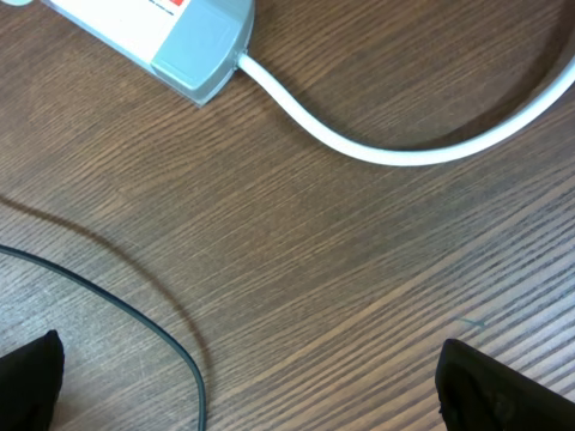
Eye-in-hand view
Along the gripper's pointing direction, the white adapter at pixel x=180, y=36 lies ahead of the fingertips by 14.5 centimeters.
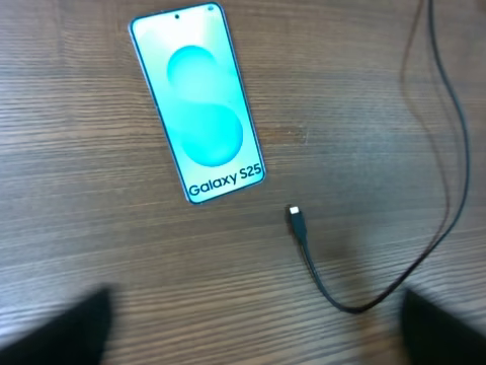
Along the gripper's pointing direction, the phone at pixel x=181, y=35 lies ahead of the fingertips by 19.3 centimeters.
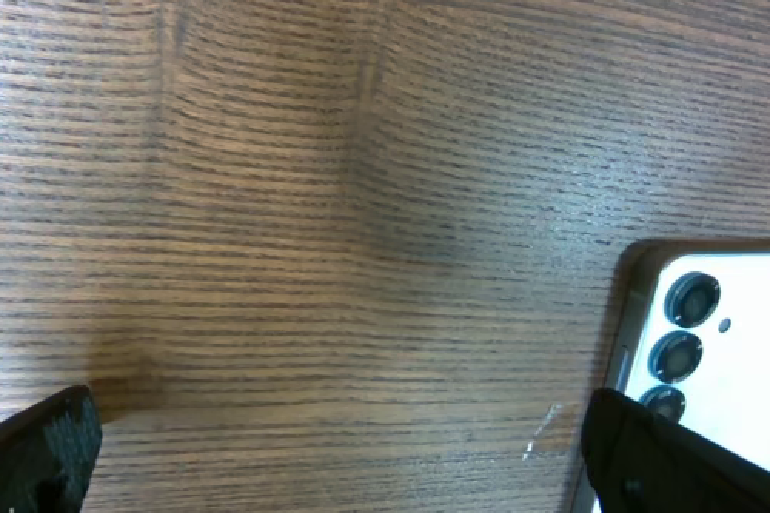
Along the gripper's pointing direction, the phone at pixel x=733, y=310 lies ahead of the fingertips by 3.8 centimeters.
